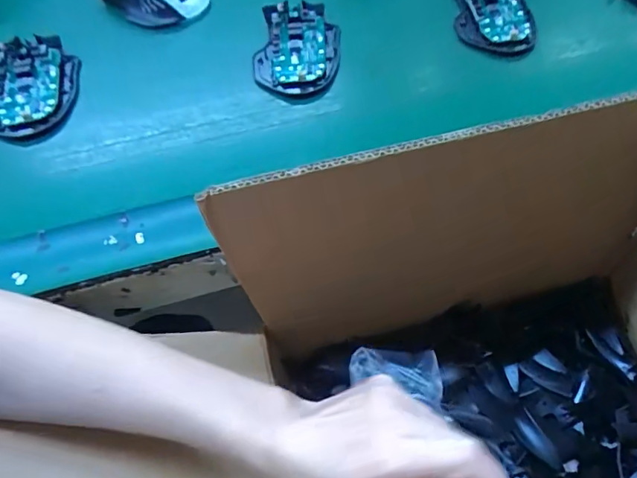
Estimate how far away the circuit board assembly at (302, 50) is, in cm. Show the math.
Edge pixels: (303, 0), (302, 100)
True span ≈ 8.8 cm
Span in the image = √((303 − 302)² + (100 − 0)²) = 100 px
Focal length ≈ 470 px
Distance = focal length × true span / span in the image = 470 × 8.8 / 100 = 41.4 cm
